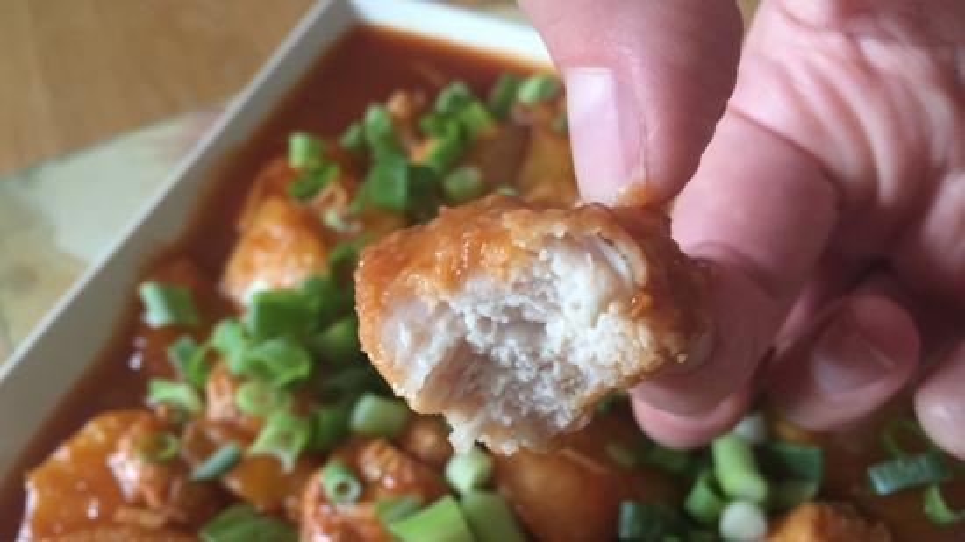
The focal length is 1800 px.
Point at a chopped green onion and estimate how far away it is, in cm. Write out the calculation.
Location: (907, 472)
Endpoints: (869, 479), (946, 465)
Span in pixels = √((946 − 869)² + (479 − 465)²) = 78 px
Physical span ≈ 1.2 cm
Distance from the camera = focal length × physical span ÷ span in pixels = 1800 × 1.2 ÷ 78 = 27.7 cm
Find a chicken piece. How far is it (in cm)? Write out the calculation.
Location: (525, 313)
Endpoints: (360, 334), (700, 295)
Span in pixels = √((700 − 360)² + (334 − 295)²) = 342 px
Physical span ≈ 3.7 cm
Distance from the camera = focal length × physical span ÷ span in pixels = 1800 × 3.7 ÷ 342 = 19.5 cm
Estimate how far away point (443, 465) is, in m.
0.29
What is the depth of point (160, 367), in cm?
32.1
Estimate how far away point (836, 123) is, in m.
0.27
